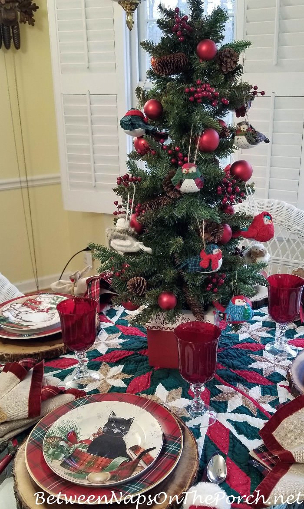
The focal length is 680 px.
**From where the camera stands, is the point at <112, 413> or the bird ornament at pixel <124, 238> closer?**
the point at <112, 413>

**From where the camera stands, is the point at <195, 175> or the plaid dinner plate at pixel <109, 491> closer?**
the plaid dinner plate at pixel <109, 491>

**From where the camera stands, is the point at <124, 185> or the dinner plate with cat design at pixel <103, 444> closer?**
the dinner plate with cat design at pixel <103, 444>

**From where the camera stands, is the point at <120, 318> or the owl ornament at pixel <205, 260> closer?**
the owl ornament at pixel <205, 260>

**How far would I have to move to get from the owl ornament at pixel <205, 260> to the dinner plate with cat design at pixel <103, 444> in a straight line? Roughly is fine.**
0.41 metres

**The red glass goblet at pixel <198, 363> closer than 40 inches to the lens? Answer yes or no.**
no

